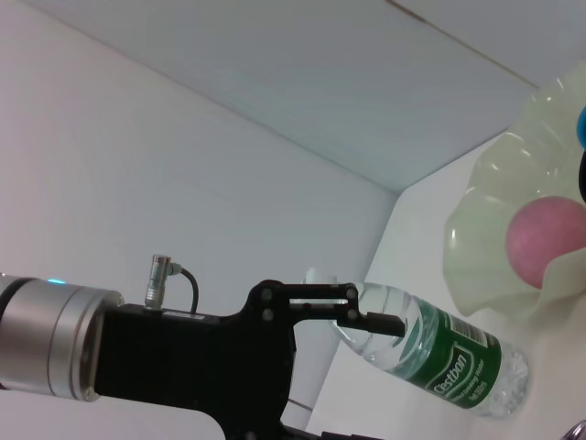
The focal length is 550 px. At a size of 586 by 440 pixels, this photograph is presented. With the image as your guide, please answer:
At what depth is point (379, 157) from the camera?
84.4cm

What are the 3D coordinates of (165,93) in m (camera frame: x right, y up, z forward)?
(-0.211, 0.202, 0.876)

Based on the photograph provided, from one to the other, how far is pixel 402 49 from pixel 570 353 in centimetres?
35.5

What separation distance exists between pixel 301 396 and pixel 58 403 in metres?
0.341

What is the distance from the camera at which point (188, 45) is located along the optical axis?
2.524 feet

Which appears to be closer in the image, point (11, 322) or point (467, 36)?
point (11, 322)

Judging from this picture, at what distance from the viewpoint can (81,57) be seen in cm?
85.5

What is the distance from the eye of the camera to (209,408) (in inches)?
11.12

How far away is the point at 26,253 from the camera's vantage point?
0.784 metres

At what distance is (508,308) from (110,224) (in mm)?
605

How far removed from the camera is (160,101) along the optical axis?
0.872m

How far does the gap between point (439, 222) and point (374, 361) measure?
0.347m

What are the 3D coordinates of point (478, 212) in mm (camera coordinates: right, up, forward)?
(164, 9, 511)

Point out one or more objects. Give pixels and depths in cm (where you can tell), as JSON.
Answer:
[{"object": "pink peach", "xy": [540, 234], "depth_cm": 38.0}, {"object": "fruit plate", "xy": [499, 248]}]

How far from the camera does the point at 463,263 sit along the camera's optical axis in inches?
19.04

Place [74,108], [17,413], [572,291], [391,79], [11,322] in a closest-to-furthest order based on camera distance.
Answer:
1. [11,322]
2. [572,291]
3. [391,79]
4. [17,413]
5. [74,108]

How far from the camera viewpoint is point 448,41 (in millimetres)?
556

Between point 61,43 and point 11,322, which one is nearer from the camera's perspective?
point 11,322
